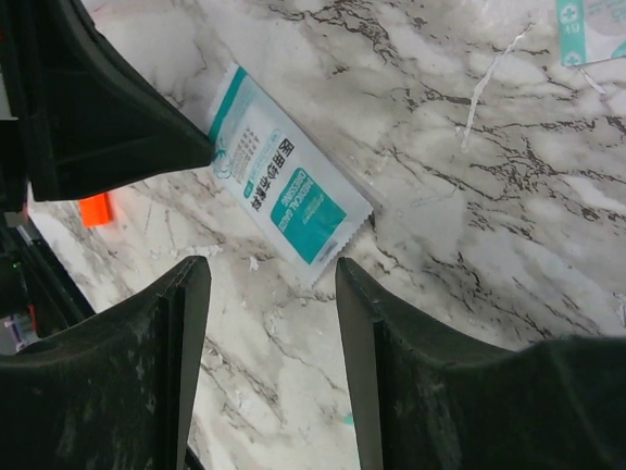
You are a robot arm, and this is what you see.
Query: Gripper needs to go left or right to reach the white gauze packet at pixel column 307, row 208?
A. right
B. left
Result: A.
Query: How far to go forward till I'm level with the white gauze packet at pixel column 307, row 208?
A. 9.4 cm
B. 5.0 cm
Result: B.
